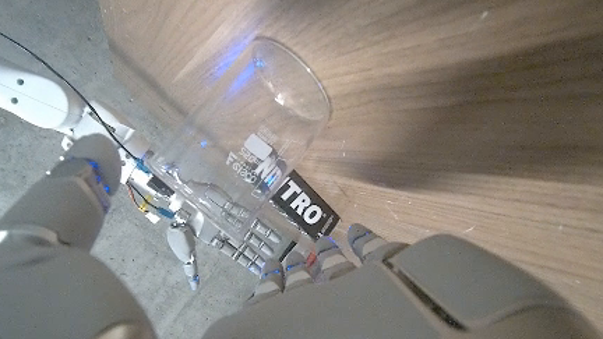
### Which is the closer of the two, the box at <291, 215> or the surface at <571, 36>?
The surface at <571, 36> is closer to the camera.

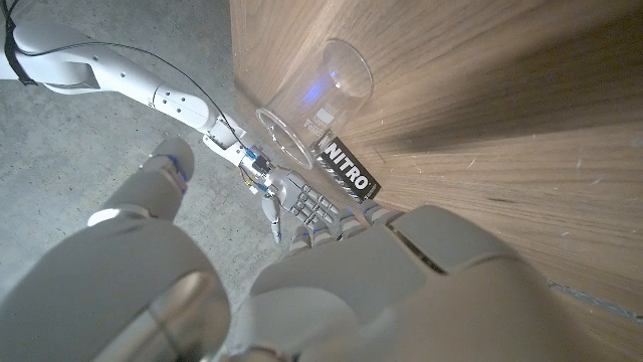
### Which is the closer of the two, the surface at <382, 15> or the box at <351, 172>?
The surface at <382, 15> is closer to the camera.

